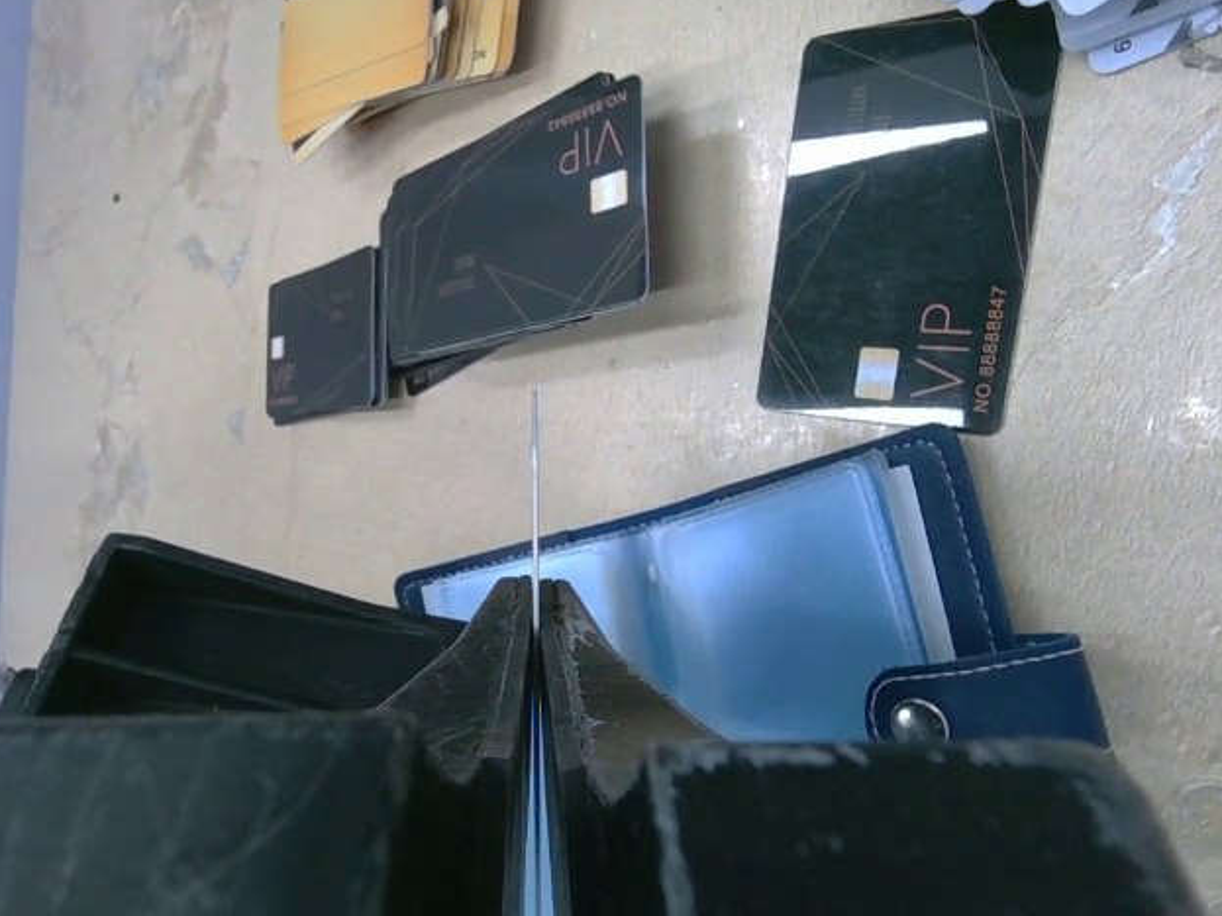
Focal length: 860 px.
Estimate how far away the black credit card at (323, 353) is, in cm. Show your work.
True span ≈ 5.5 cm
Edge pixels: (317, 267), (328, 412)
Apparent span = √((328 - 317)² + (412 - 267)²) = 145 px
Distance = focal length × true span / apparent span = 860 × 5.5 / 145 = 32.6 cm
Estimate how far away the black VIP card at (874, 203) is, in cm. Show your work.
True span ≈ 5.3 cm
Edge pixels: (784, 191), (1031, 225)
Apparent span = √((1031 - 784)² + (225 - 191)²) = 249 px
Distance = focal length × true span / apparent span = 860 × 5.3 / 249 = 18.3 cm
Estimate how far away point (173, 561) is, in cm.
16.4
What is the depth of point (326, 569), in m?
0.322
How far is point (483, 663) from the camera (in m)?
0.100
